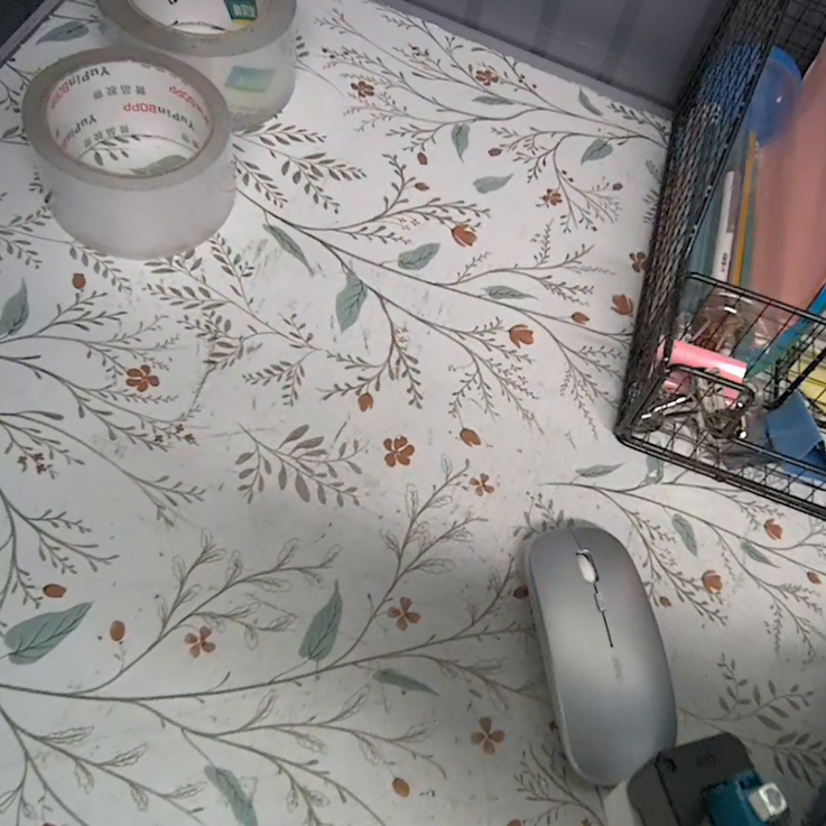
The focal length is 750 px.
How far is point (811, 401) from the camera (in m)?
0.449
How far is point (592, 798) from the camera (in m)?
0.327
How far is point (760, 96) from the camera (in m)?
0.499
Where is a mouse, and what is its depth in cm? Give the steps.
Position in the image: (605, 659)
Edges: (545, 666), (663, 640)
Apparent size = √((663 − 545)² + (666 − 640)²) = 121 px
Physical size ≈ 5.6 cm
Distance from the camera = focal length × physical size / apparent size = 750 × 5.6 / 121 = 34.7 cm
